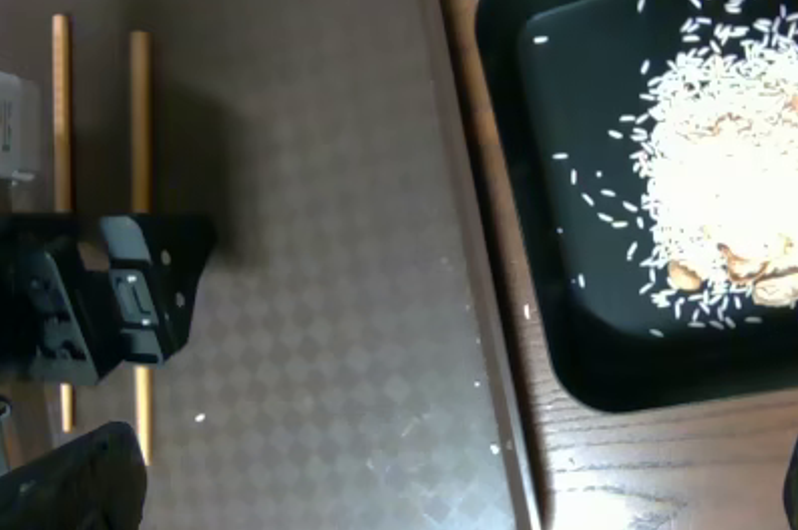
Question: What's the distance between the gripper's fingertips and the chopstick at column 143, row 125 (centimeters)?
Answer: 33.2 centimeters

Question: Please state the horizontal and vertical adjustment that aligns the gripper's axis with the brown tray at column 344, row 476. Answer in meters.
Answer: left: 0.058 meters / down: 0.175 meters

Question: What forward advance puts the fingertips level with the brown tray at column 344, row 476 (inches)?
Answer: 7.2 inches

